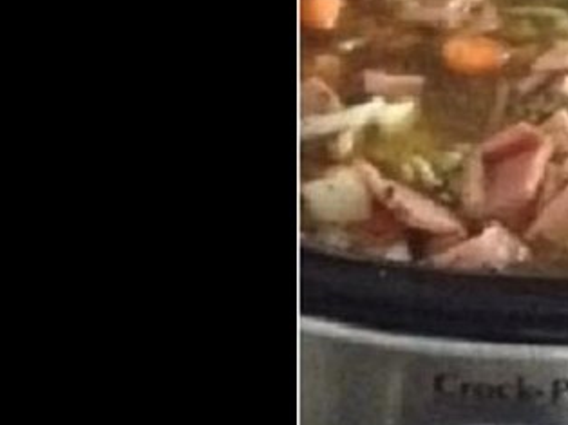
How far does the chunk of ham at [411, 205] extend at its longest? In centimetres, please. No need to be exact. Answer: 5 cm.
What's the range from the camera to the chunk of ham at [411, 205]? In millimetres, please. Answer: 1122 mm.
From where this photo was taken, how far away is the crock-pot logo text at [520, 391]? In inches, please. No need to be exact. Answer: 40 in.
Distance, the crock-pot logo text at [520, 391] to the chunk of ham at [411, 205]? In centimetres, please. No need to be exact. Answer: 12 cm.
